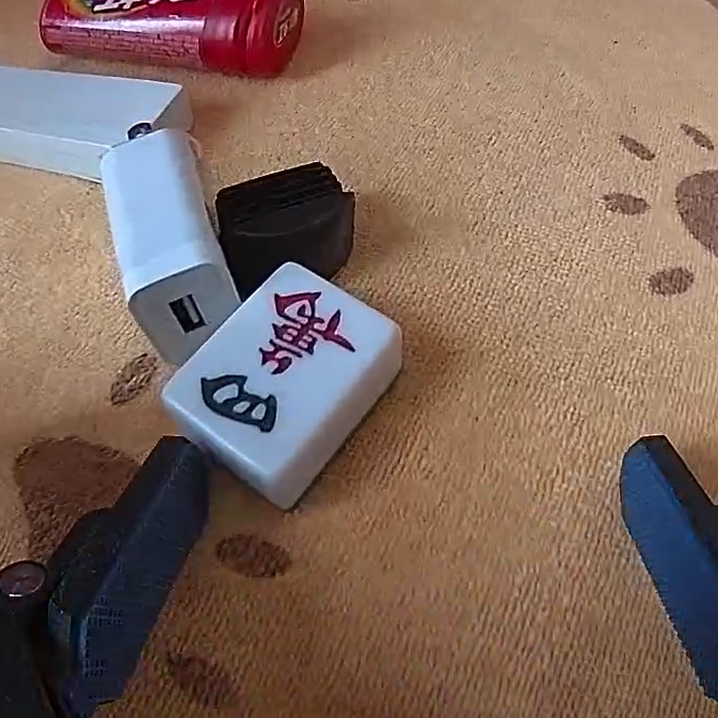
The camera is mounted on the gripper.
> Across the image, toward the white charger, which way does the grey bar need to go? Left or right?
right
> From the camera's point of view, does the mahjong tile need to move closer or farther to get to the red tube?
farther
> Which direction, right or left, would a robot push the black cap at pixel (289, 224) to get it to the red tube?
left
